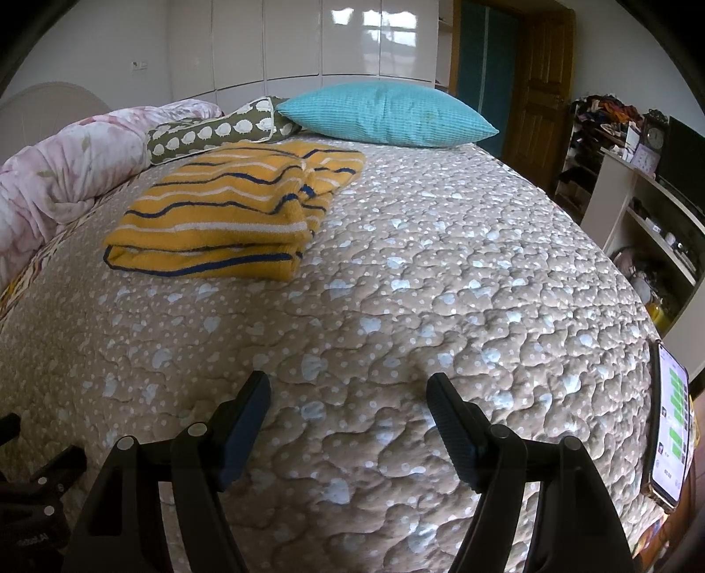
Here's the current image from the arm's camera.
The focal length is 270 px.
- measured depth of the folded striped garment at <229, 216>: 0.16 metres.
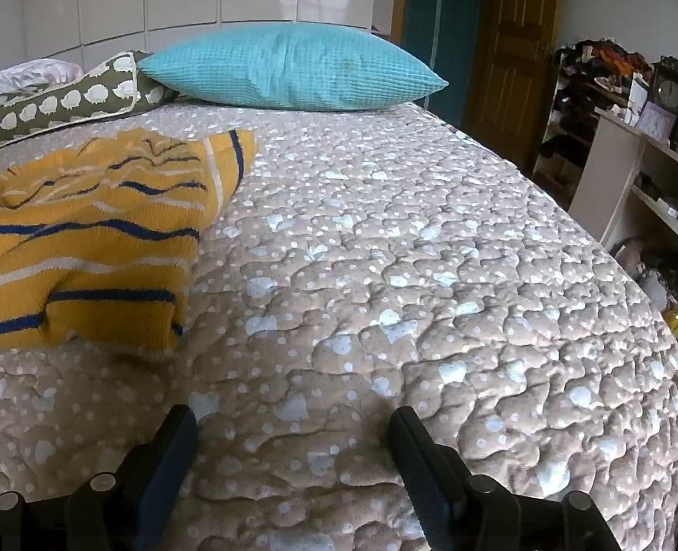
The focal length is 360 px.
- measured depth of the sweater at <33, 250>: 0.11 metres.
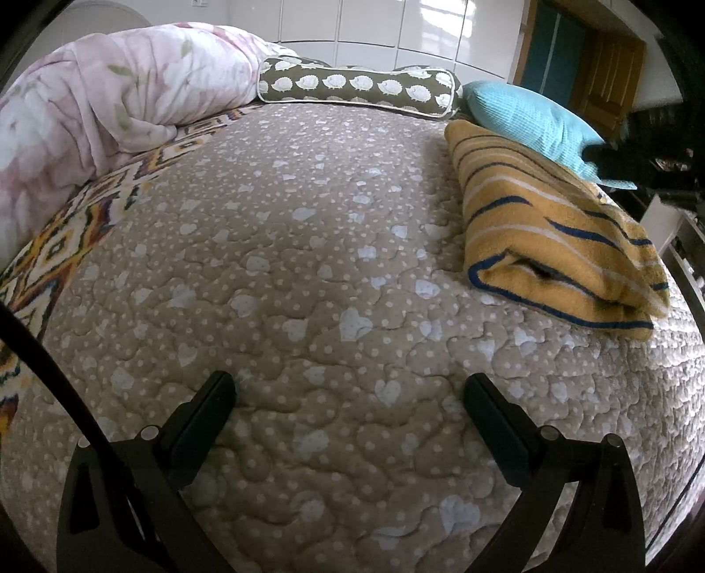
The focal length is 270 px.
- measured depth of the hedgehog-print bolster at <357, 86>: 0.39 metres.
